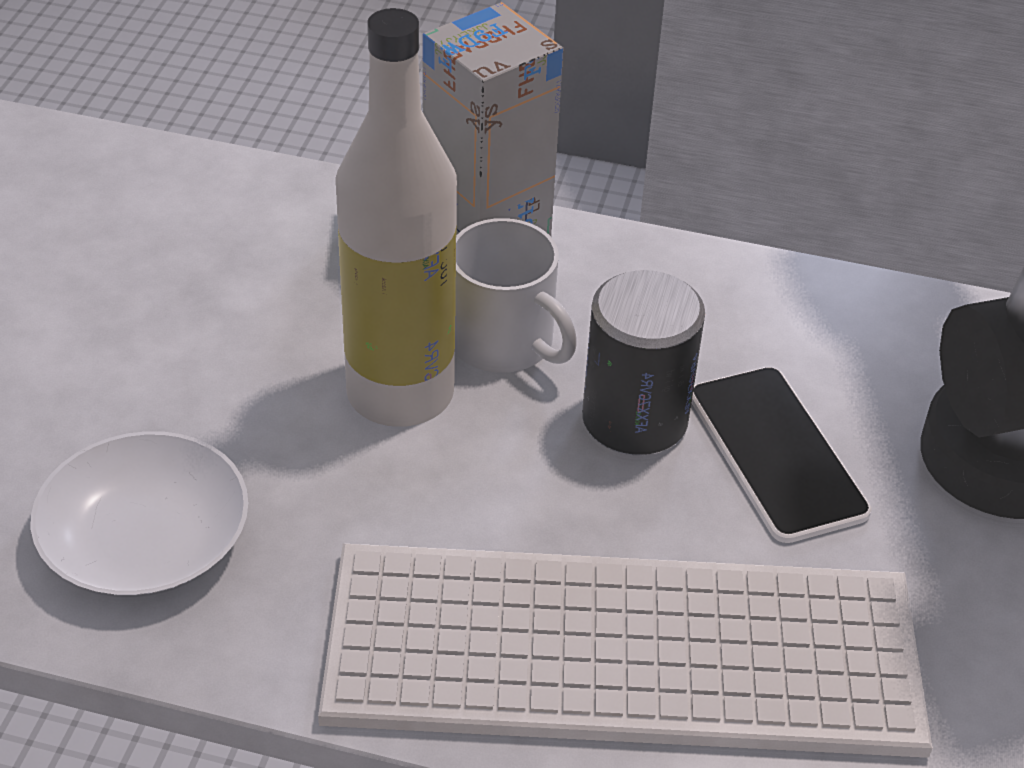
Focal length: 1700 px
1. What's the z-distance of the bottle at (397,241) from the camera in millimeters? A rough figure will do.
1052
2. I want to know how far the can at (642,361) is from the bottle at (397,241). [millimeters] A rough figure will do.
176
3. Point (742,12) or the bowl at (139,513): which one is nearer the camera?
bowl at (139,513)
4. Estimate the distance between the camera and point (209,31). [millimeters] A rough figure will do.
3150
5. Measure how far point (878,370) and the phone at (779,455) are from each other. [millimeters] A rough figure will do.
125
